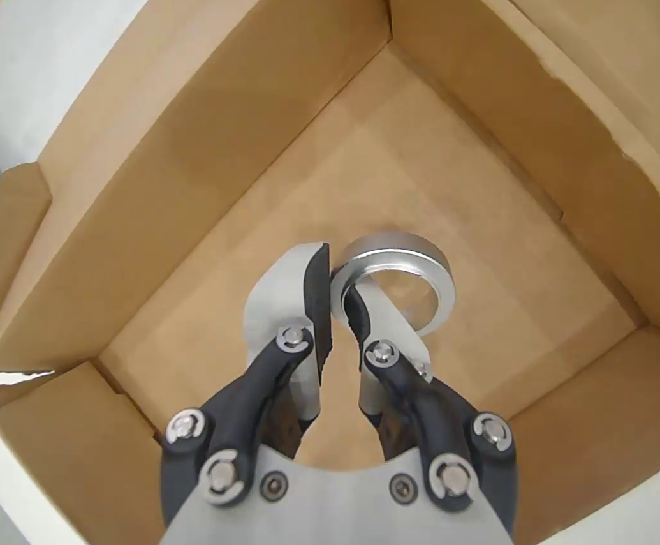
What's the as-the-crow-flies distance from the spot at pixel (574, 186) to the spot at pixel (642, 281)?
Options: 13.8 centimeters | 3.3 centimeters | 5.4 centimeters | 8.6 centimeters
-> 5.4 centimeters
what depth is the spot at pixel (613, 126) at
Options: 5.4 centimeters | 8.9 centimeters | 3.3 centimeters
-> 8.9 centimeters
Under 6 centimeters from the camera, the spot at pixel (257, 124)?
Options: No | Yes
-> No
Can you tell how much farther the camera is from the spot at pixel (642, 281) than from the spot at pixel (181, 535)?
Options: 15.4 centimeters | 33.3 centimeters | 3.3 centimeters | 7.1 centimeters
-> 7.1 centimeters
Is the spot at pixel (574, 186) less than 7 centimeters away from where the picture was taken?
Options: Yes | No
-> No
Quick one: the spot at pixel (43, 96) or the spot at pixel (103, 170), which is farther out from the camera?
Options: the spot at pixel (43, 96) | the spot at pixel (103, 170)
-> the spot at pixel (43, 96)
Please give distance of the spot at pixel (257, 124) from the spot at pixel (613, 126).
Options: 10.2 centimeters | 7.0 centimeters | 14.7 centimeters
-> 14.7 centimeters
